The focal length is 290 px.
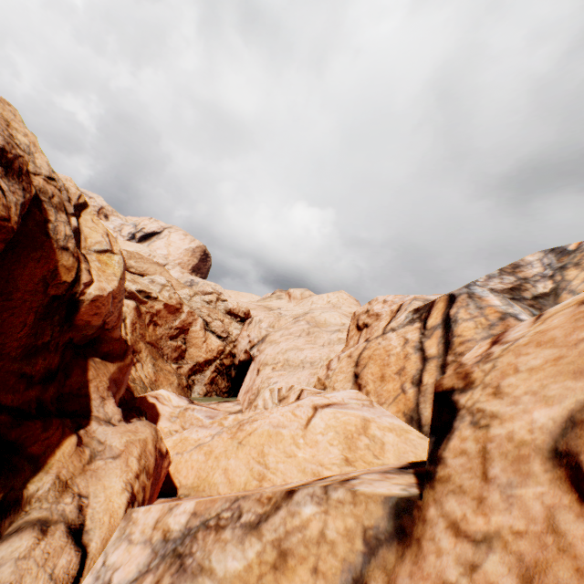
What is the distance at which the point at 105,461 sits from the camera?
7648 millimetres

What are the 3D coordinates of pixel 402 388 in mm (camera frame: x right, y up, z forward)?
(4586, -3982, 12078)

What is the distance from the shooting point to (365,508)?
14.7 feet

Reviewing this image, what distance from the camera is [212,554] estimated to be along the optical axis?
4.86 metres

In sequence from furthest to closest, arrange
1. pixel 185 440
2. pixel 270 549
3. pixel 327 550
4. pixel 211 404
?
pixel 211 404 → pixel 185 440 → pixel 270 549 → pixel 327 550

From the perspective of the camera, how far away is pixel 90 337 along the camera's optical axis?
9953 mm

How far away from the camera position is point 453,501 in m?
3.74

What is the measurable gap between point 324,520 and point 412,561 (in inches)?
57.5

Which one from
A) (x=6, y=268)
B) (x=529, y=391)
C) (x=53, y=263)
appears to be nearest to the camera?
(x=529, y=391)

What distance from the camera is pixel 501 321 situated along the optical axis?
33.4 feet

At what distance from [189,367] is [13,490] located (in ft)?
74.8

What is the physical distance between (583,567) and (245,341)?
27.7 metres

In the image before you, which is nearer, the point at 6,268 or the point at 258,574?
the point at 258,574

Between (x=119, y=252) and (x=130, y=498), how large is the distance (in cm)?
941

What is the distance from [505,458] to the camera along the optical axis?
355 cm

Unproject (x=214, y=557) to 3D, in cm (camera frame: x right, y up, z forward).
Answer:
(-127, -437, 481)

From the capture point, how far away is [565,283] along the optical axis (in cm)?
1138

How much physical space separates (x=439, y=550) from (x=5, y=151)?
1097 cm

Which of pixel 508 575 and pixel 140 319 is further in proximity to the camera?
pixel 140 319

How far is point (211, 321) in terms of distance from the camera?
30.7 m

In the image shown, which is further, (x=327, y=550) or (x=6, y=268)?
(x=6, y=268)

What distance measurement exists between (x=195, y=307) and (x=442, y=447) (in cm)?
2940

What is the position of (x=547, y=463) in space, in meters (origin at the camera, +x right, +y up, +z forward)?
(2.73, -1.83, 3.12)
